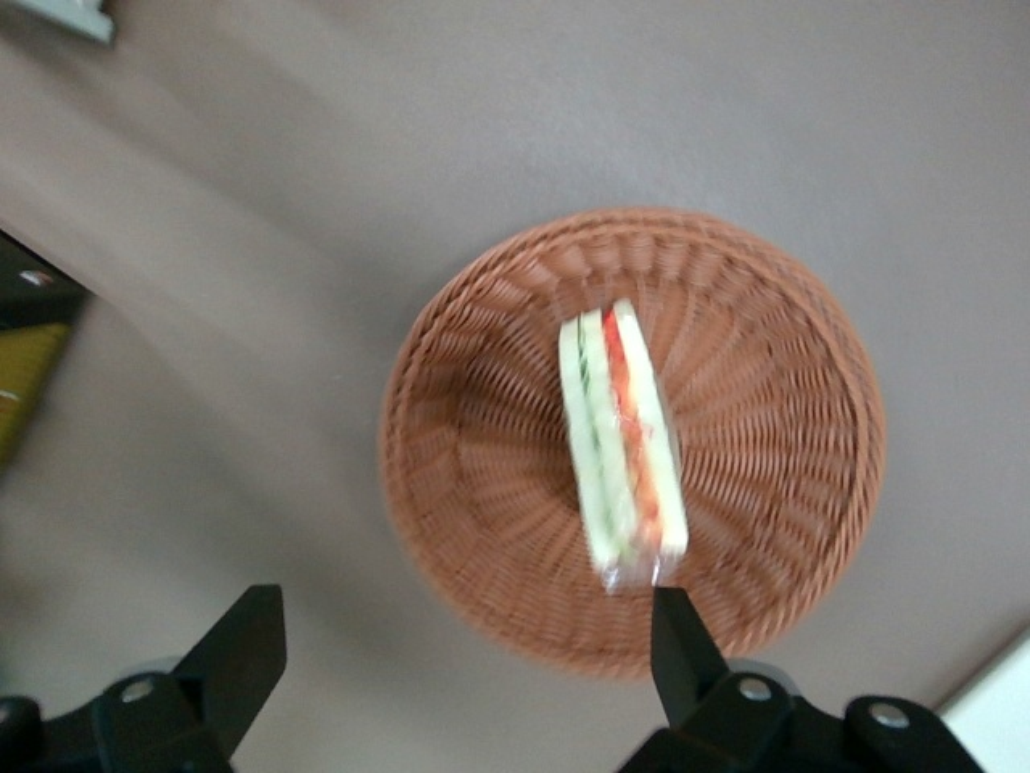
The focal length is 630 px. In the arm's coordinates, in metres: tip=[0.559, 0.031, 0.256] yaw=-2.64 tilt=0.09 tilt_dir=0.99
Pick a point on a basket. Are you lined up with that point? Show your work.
Basket: at (485, 466)
Spot straight below the gripper: (529, 397)
Gap right in the image ~ -0.030 m
Gap up in the image ~ -0.047 m
Image right, in the arm's axes = (cos(yaw), sin(yaw)) = (cos(-2.64), sin(-2.64)) = (-0.877, -0.481)
Image up, in the arm's axes = (-sin(yaw), cos(yaw)) = (0.481, -0.877)
Move = gap right * image right + gap up * image up = -0.030 * (-0.877, -0.481) + (-0.047) * (0.481, -0.877) = (0.004, 0.056) m
New position = tip + move = (0.559, 0.031) + (0.004, 0.056) = (0.563, 0.087) m
Length of the move = sqrt(0.004**2 + 0.056**2) = 0.056 m
Lined up (within 0.02 m)? 0.056 >= 0.02, so no
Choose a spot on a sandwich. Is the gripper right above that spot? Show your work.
Sandwich: at (625, 443)
Spot straight below the gripper: (529, 397)
Gap right in the image ~ 0.053 m
Gap up in the image ~ -0.007 m
Image right, in the arm's axes = (cos(yaw), sin(yaw)) = (cos(-2.64), sin(-2.64)) = (-0.877, -0.481)
Image up, in the arm's axes = (-sin(yaw), cos(yaw)) = (0.481, -0.877)
Move = gap right * image right + gap up * image up = 0.053 * (-0.877, -0.481) + (-0.007) * (0.481, -0.877) = (-0.050, -0.019) m
New position = tip + move = (0.559, 0.031) + (-0.050, -0.019) = (0.509, 0.012) m
Length of the move = sqrt((-0.050)**2 + (-0.019)**2) = 0.053 m
Lined up (within 0.02 m)? 0.053 >= 0.02, so no
